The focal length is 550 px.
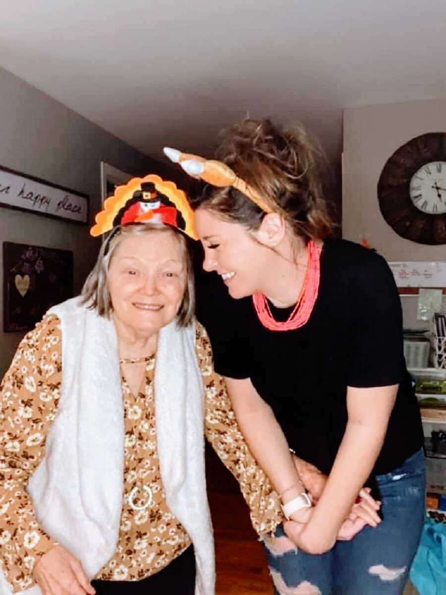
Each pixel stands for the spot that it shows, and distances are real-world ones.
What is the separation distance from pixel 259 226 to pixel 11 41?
5.14ft

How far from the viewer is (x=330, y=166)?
1210 millimetres

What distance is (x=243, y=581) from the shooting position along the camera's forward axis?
2244mm

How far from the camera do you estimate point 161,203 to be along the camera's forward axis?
110cm

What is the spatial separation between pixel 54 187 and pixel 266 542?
2013 mm

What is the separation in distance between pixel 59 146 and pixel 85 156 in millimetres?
261

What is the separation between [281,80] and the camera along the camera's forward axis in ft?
7.96

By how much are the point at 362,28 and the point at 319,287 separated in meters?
1.32

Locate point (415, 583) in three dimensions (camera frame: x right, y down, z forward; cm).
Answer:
(69, 102, 197)

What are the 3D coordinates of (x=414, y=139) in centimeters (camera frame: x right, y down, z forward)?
(98, -81, 283)

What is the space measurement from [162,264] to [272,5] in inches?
43.8

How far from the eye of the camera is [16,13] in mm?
1817

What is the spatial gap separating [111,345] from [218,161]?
433 millimetres

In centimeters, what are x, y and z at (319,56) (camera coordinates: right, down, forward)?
(38, -95, 220)

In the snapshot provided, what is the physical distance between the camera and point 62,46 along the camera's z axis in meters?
2.08

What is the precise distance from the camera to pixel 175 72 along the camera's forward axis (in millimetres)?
2312

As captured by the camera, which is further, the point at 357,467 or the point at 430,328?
the point at 430,328

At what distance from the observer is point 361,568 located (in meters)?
1.15

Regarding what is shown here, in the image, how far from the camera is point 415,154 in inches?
111

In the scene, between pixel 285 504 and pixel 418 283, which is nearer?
pixel 285 504
